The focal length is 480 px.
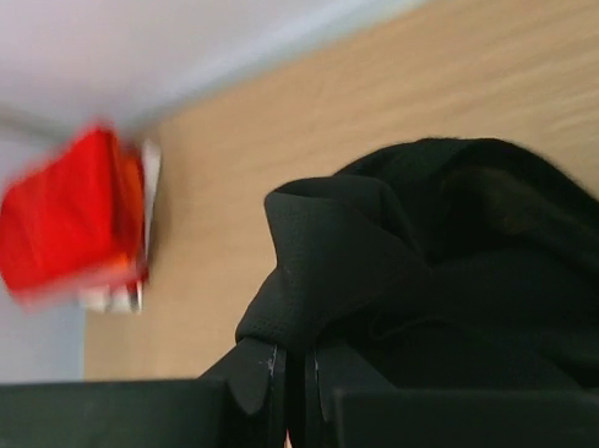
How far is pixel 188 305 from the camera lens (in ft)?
2.092

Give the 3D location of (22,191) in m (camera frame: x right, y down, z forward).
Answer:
(-0.397, -0.046, 0.693)

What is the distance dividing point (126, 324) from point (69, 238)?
17.8cm

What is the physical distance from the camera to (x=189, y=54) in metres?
0.654

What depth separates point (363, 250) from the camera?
0.123 m

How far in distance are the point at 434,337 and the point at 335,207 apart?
0.186 ft

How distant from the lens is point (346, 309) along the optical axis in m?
0.118

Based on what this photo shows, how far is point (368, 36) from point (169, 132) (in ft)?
1.115

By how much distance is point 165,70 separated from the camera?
27.39 inches

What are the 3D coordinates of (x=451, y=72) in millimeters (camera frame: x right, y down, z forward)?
(139, -138, 441)

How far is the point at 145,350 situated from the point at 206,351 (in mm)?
137

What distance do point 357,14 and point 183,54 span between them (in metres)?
0.254

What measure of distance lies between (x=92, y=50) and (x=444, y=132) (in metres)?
0.481

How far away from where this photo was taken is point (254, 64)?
0.618 m

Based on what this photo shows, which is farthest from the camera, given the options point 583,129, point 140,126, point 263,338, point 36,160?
point 36,160

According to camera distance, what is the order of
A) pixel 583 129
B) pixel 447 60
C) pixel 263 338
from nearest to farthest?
pixel 263 338 → pixel 583 129 → pixel 447 60

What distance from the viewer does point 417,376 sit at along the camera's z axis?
0.144 metres

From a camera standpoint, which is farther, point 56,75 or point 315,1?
point 56,75

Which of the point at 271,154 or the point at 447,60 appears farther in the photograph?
the point at 271,154

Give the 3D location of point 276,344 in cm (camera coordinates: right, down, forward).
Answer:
(-0.5, 2.5, 10.0)

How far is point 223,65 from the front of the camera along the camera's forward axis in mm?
656

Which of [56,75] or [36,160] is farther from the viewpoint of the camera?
[36,160]

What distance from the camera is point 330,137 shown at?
521 millimetres
